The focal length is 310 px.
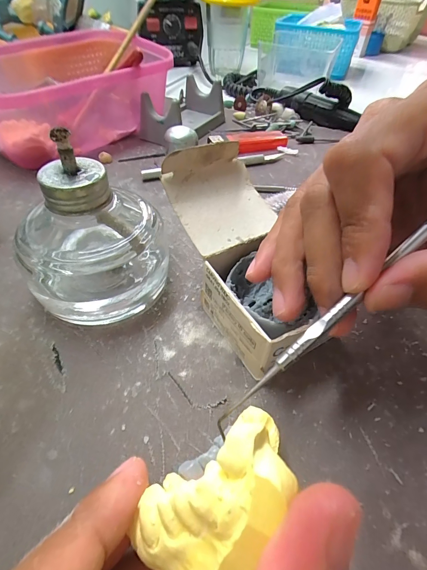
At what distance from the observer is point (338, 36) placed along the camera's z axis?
1.465 feet

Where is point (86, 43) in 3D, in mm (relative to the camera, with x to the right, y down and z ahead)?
(-134, -255, 322)

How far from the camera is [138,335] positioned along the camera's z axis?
15.8 cm

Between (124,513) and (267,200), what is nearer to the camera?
(124,513)

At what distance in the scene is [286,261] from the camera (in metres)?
0.125

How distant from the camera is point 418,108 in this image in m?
0.097

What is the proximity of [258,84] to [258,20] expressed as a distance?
0.958 feet

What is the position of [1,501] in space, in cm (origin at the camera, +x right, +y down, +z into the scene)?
(-7.6, 7.8, 11.0)

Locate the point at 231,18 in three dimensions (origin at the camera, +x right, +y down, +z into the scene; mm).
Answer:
(26, -382, 437)

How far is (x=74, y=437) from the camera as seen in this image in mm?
124

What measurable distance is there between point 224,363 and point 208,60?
516mm

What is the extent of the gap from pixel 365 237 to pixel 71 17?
0.440 m

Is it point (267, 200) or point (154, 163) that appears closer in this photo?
point (267, 200)

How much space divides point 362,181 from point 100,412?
0.134m

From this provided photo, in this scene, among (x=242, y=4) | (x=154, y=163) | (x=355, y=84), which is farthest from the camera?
(x=355, y=84)

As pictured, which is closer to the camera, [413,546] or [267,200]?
[413,546]

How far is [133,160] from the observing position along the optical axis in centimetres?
28.3

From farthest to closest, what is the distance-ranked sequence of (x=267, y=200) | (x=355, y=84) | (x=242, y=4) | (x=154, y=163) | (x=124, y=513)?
(x=355, y=84) > (x=242, y=4) > (x=154, y=163) > (x=267, y=200) > (x=124, y=513)

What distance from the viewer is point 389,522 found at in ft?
0.361

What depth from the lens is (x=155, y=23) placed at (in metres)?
0.474

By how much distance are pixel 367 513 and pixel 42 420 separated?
133 mm

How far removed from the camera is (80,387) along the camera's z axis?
0.139 metres

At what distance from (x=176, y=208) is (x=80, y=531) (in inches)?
5.13
